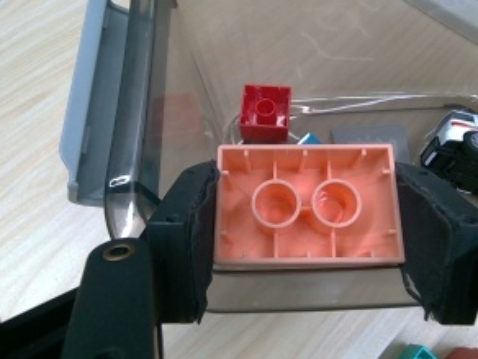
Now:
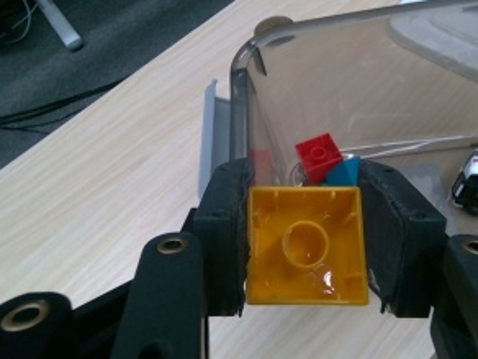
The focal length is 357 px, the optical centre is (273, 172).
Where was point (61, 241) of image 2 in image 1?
out of view
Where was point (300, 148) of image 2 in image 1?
[244, 99]
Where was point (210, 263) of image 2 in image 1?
on the gripper
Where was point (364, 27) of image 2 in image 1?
out of view
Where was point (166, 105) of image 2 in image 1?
[75, 29]
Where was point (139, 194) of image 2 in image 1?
[32, 142]
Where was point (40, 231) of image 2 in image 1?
out of view
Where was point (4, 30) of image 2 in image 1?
out of view
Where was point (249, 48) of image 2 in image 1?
out of view
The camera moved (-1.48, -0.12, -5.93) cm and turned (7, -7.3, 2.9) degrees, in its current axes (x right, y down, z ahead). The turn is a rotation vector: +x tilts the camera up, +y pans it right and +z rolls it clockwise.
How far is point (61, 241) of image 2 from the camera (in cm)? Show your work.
Match in image 1: out of view, so can't triangulate
Estimated depth ~ 32.2 cm
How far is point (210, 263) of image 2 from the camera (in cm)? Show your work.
Match in image 1: it moves with the camera, so can't triangulate
Estimated depth ~ 7.8 cm
